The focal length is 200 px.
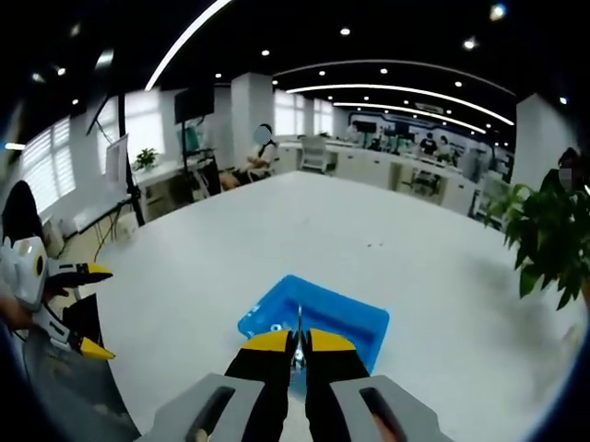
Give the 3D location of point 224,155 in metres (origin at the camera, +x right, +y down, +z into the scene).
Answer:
(-1.797, -2.008, 4.304)

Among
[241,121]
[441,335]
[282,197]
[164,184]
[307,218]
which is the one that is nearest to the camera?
[441,335]

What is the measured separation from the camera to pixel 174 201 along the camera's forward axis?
2252mm

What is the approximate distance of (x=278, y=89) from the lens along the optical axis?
4412 millimetres

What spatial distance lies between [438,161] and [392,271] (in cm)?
500.9

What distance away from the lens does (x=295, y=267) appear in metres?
0.398

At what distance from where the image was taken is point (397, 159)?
2286mm

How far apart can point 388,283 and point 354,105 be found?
6.424 meters

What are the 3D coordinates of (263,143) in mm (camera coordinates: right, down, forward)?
(-413, -1137, 2169)

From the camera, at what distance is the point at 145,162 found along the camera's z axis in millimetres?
2087

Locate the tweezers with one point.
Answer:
(300, 324)

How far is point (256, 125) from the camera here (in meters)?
3.648

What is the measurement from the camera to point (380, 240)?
1.595 feet

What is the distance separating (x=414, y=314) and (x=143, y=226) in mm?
845

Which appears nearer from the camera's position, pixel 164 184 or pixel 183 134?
pixel 183 134

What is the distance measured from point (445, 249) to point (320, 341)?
55.7cm

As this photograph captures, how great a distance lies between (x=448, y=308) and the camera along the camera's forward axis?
0.898ft

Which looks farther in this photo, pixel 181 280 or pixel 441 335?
pixel 181 280
